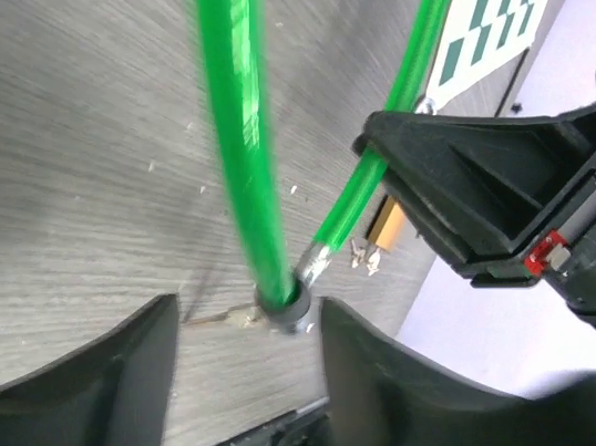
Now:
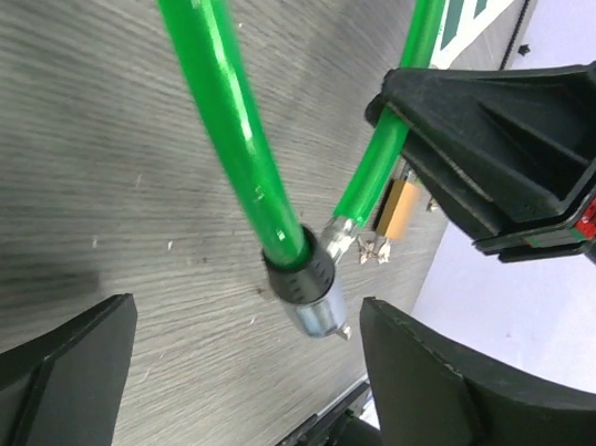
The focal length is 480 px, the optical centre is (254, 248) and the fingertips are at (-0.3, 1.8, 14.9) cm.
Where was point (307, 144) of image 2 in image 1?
[317, 137]
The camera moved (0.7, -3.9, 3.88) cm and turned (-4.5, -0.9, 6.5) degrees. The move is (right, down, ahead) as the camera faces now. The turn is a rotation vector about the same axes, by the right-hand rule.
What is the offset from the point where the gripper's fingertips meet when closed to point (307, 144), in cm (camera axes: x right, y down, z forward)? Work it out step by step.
Same point in image 1: (317, 137)
Lens distortion: small
Without the rotation = (317, 137) rotated by (4.5, 0.9, -6.5) degrees = (311, 89)
Parallax in y = 89 - 144 = -55 px
Pixels from centre = 89 - 248 = -159 px
Depth = (focal length * move down - pixels from centre * move ahead) / parallax = (480 * (-3.9) - (-159) * 3.88) / (-55) = (-1872 - (-616.92)) / (-55) = -1255.08 / (-55) = 22.8 cm
Right of the camera = (x - centre x) * depth / focal length = (307 - 254) * 22.8 / 480 = 2.5 cm
Down from the camera = (y - centre y) * depth / focal length = (144 - 248) * 22.8 / 480 = -4.9 cm
From the fingertips = (right, down, depth) - fingertips = (2.5, -4.9, 22.8) - (-0.3, 1.8, 14.9) = (2.8, -6.7, 7.9) cm
Between the fingers? no
